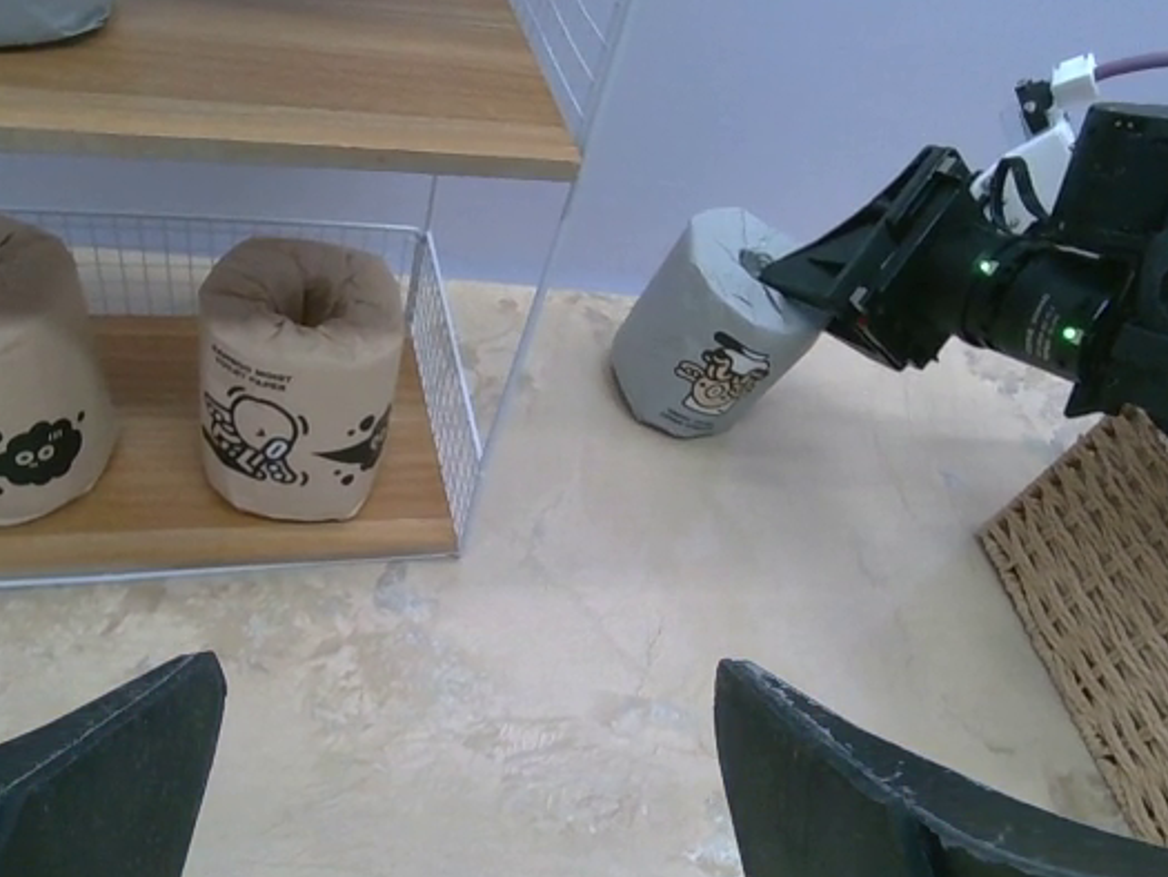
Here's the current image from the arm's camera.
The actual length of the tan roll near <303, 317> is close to 14.2 centimeters.
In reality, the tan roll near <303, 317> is 9.2 centimeters wide.
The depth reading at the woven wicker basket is 51.7 centimeters.
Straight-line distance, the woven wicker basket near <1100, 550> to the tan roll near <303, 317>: 48.1 centimeters.
